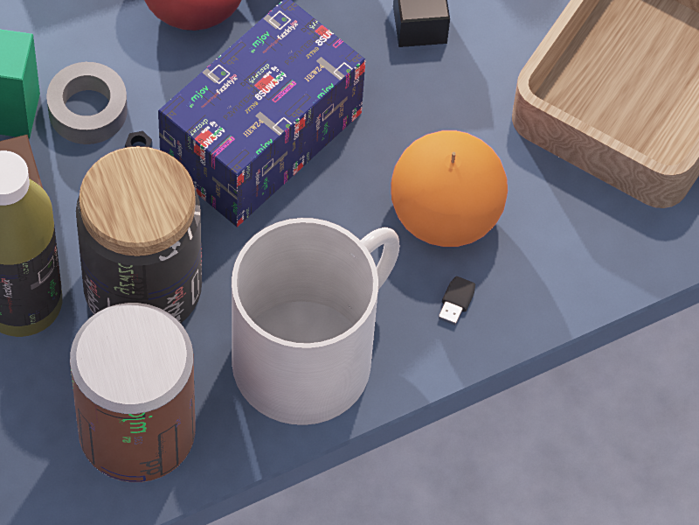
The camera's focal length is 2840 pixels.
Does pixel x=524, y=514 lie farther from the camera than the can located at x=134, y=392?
Yes
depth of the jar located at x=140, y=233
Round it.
1.7 meters
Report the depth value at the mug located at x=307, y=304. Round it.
1.8 meters
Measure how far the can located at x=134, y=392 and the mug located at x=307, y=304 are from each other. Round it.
0.2 meters
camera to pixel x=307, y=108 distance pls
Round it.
1.8 meters
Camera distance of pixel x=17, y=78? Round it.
1.8 meters
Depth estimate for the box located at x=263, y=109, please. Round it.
1.8 meters
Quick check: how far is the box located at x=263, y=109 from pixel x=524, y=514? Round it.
0.7 meters
